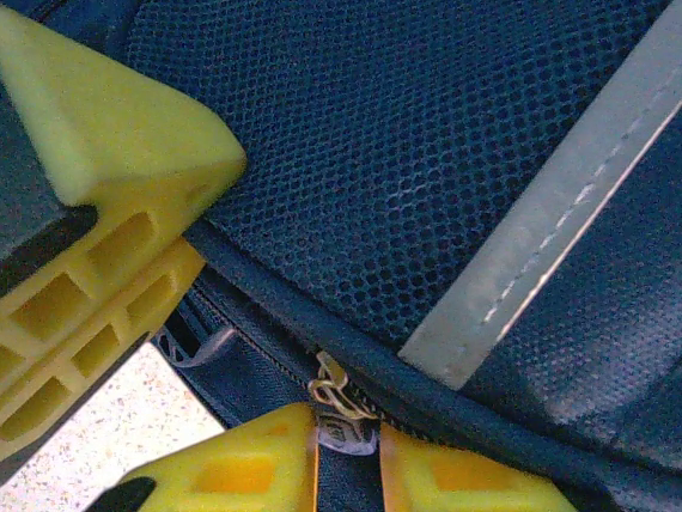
Q1. Find the depth of point column 304, row 272. I need it in inches.
A1. Roughly 2.8 inches from the viewpoint.

Q2. Which is the more distant of point column 154, row 69 and point column 412, row 317?
A2. The more distant is point column 154, row 69.

Q3. Guess how far point column 516, row 28 is from the lens. I need it in inches.
A3. I'd estimate 2.9 inches.

Q4. Tell me how far into the scene point column 594, row 312 sits, measured from the camera. I need it in inches.
A4. Estimated at 2.6 inches.

Q5. Depth to point column 317, row 195, please. I need it in inches.
A5. 2.8 inches from the camera.

Q6. Depth to point column 223, row 158, please. I need it in inches.
A6. 2.9 inches.

Q7. How far is point column 304, row 272 to point column 516, row 28, in inches?
A7. Roughly 2.0 inches.

